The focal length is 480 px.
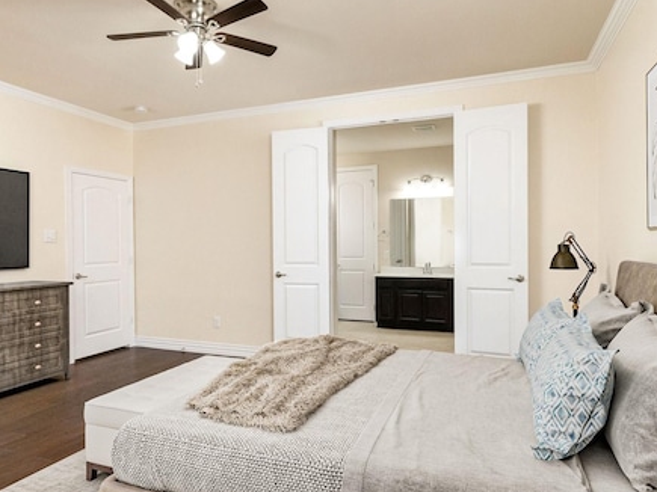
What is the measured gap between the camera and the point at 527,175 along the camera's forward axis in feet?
13.5

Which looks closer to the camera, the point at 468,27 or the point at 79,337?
the point at 468,27

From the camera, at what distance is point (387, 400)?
197 centimetres

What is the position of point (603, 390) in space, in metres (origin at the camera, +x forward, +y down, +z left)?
(1.41, 0.41, -0.78)

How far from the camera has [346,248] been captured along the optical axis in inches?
301

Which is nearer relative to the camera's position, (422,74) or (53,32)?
(53,32)

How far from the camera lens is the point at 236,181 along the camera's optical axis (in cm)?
516

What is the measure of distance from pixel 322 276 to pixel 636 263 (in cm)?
268

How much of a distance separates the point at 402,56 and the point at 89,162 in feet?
11.1

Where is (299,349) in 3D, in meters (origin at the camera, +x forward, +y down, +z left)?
(2.69, 0.58, 0.16)

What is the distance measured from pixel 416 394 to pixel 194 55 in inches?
85.4

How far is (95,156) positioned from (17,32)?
6.79 feet

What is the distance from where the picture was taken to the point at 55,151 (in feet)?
15.2

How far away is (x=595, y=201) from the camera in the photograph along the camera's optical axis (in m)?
4.03

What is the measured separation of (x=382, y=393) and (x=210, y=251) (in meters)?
3.59

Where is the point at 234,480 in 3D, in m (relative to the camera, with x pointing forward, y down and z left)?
(1.54, 0.76, 0.31)

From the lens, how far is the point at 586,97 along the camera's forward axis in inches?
159

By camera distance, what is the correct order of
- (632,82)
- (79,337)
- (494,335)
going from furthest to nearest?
(79,337)
(494,335)
(632,82)

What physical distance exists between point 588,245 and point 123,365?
434 cm

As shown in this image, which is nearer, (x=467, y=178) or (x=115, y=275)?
(x=467, y=178)

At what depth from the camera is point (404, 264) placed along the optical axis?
7.48m

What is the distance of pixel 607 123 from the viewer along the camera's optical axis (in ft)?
11.8

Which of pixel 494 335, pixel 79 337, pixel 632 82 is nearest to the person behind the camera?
pixel 632 82
